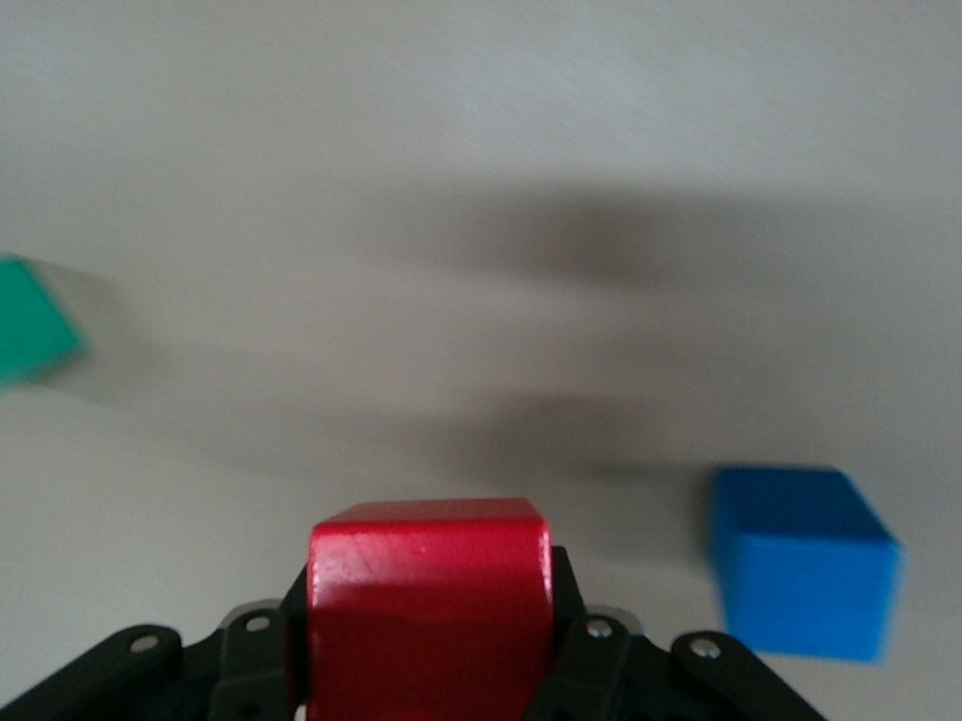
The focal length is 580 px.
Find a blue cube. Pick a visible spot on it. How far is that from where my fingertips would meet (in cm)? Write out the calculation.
Where the fingertips would meet: pixel (446, 574), depth ≈ 16.4 cm
Blue cube: pixel (801, 559), depth ≈ 19.2 cm
Ahead = object depth - fingertip depth = 19.2 - 16.4 = 2.8 cm
Right of the fingertips ≈ 11.6 cm
Down from the fingertips ≈ 0.6 cm
Distance = sqrt(ahead^2 + right^2 + down^2) = sqrt(2.8^2 + 11.6^2 + 0.6^2) = 11.9 cm
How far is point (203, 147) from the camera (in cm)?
23.7
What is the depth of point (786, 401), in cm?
22.4
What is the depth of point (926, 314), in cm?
20.4
